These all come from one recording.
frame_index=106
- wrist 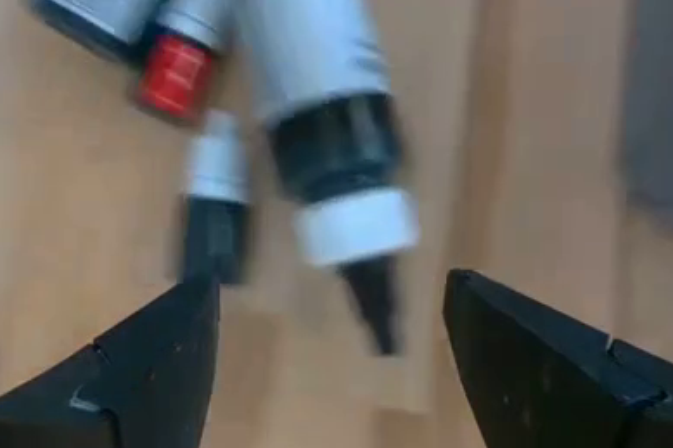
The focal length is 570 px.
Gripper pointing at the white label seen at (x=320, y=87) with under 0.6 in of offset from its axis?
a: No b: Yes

a: No

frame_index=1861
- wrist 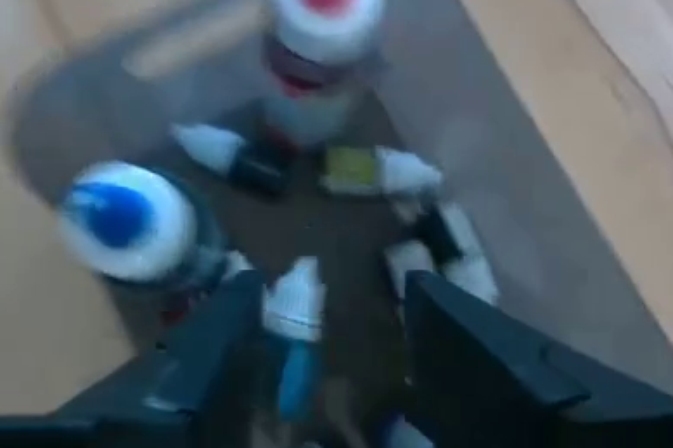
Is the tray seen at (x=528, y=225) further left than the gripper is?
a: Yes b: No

b: No

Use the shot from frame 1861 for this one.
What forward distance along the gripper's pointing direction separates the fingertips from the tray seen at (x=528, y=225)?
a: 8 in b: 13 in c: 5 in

c: 5 in

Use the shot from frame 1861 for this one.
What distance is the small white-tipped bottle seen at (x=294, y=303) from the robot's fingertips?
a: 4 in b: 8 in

a: 4 in

